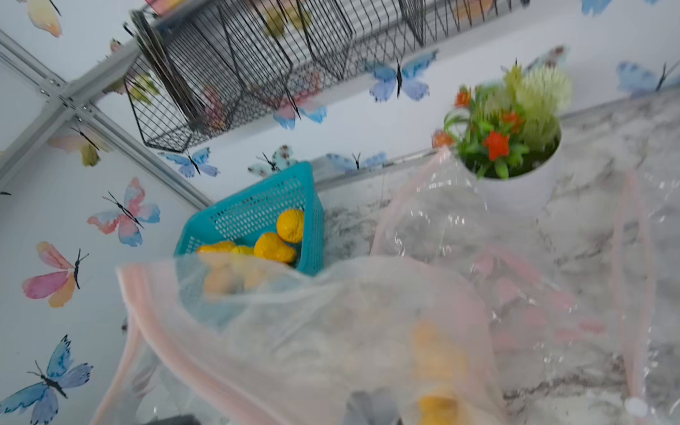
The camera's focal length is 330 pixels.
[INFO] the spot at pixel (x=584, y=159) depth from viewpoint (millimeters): 476
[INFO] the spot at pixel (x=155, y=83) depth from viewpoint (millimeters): 671
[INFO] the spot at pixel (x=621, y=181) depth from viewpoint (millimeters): 429
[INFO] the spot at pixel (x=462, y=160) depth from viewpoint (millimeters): 417
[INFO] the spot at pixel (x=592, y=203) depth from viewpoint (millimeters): 434
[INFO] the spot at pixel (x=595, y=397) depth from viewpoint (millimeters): 323
